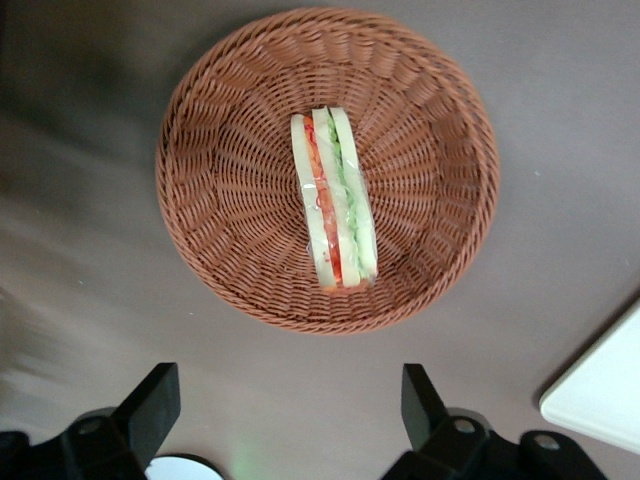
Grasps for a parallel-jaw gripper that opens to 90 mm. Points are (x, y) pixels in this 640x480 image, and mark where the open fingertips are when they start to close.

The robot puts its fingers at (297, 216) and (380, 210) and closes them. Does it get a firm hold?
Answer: Yes

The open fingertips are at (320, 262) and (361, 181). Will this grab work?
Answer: No

